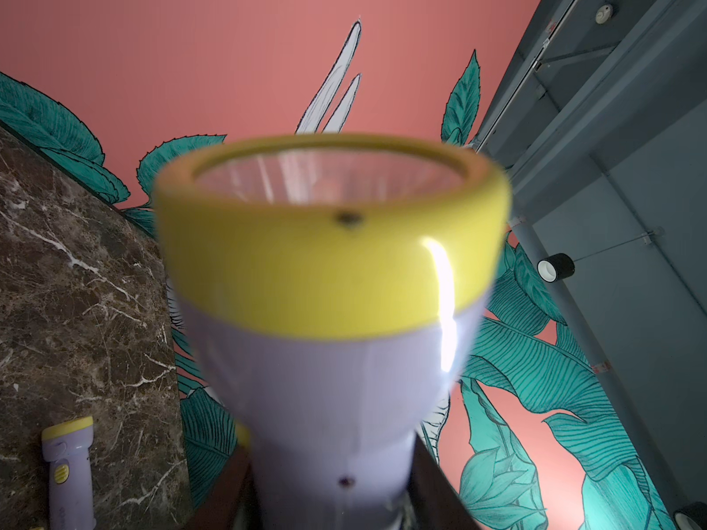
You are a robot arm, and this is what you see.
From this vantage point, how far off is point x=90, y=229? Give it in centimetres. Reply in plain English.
I'd estimate 48.7 cm.
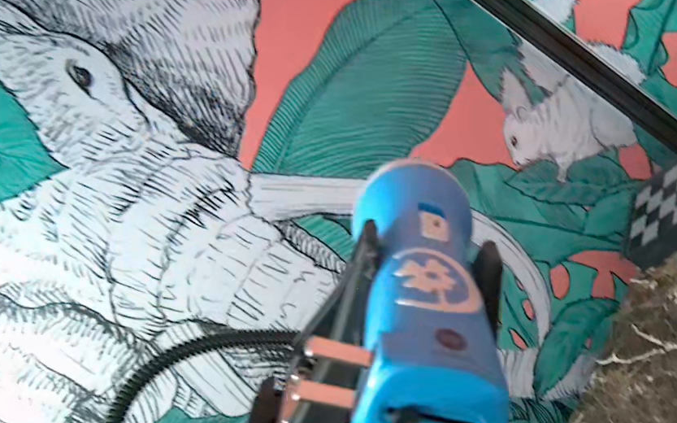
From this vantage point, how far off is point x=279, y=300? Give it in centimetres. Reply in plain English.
I'd estimate 71.9 cm.
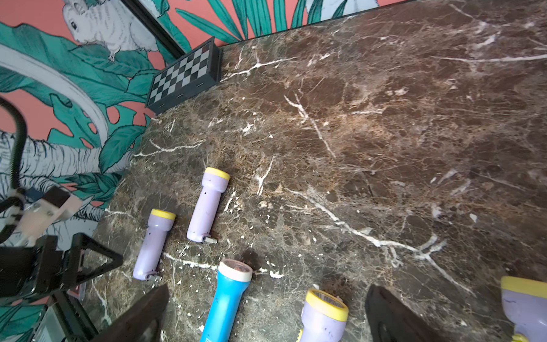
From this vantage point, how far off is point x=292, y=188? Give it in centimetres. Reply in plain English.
I'd estimate 32.3 cm.
